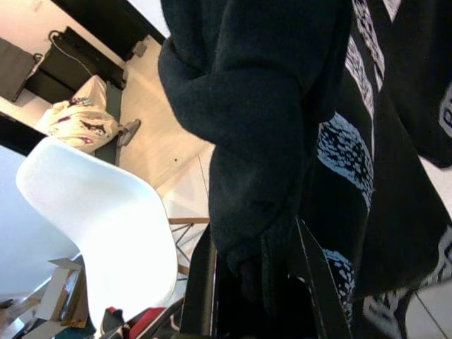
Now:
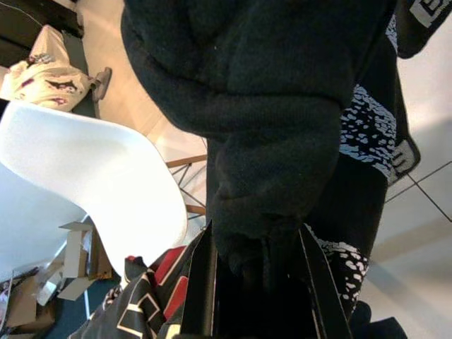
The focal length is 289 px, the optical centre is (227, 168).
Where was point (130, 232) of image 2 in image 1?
[116, 281]
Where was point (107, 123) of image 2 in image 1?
[121, 170]
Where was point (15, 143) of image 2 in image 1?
[35, 173]
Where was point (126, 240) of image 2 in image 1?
[110, 289]
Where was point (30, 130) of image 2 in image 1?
[52, 164]
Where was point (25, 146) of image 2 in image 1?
[43, 178]
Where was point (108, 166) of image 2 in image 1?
[113, 211]
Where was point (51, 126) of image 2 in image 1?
[72, 164]
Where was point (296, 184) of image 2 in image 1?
on the gripper
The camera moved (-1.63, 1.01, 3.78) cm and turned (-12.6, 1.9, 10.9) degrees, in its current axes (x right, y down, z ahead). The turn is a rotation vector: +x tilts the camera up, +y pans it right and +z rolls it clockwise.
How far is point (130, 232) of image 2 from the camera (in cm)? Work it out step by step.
Same point in image 1: (116, 281)
Lens distortion: small
With the camera's turn undone = (116, 281) rotated by (12.6, -1.9, -10.9) degrees = (129, 232)
Parallax in x = 129 - 130 = -1 px, too small to triangulate
Depth by eye ≈ 91.7 cm
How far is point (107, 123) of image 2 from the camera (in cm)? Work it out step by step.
Same point in image 1: (121, 170)
Lens distortion: small
With the camera's turn undone = (121, 170) rotated by (12.6, -1.9, -10.9) degrees = (105, 127)
Parallax in y = 127 - 123 = 4 px, too small to triangulate
Depth by eye ≈ 87.5 cm
